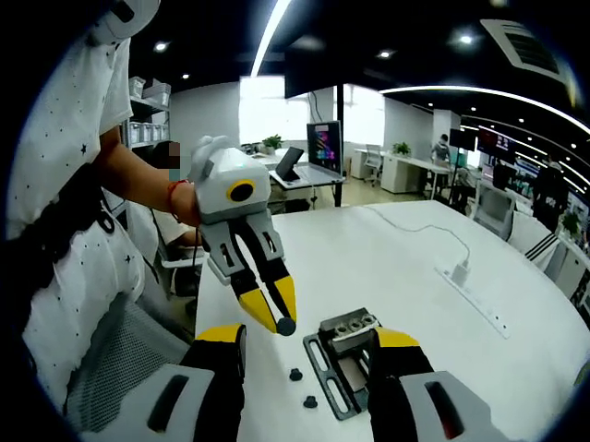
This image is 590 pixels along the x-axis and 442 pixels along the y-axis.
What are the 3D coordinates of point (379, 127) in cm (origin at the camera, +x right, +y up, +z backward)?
(213.8, 243.3, -428.4)

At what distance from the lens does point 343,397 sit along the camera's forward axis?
17.5cm

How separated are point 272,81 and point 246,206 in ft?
14.812

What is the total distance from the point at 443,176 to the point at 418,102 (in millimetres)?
2849

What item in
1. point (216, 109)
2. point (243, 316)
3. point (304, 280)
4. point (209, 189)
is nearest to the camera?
point (209, 189)

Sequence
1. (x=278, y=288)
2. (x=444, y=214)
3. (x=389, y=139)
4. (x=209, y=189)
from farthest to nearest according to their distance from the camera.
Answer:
(x=389, y=139) → (x=444, y=214) → (x=278, y=288) → (x=209, y=189)

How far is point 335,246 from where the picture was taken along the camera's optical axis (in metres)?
0.525

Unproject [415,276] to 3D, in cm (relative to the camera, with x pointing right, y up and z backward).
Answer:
(29.1, -13.1, -39.7)

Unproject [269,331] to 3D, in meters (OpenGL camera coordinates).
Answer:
(-0.045, -0.183, -0.287)

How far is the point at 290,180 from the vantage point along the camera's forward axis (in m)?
0.781

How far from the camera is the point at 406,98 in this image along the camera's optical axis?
3.964 m

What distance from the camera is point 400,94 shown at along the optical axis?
3.885 m

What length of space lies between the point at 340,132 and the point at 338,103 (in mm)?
226

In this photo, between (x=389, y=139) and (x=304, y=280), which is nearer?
(x=304, y=280)

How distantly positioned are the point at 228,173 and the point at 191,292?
92.3cm

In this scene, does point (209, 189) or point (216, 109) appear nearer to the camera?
point (209, 189)

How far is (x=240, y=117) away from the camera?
3.673 metres

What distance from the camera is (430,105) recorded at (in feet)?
12.750

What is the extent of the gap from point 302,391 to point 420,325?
243 millimetres

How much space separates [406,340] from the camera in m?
0.073

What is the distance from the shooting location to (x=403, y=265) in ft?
1.432

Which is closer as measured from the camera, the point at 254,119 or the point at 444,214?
the point at 444,214

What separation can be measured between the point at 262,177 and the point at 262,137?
4.252 m
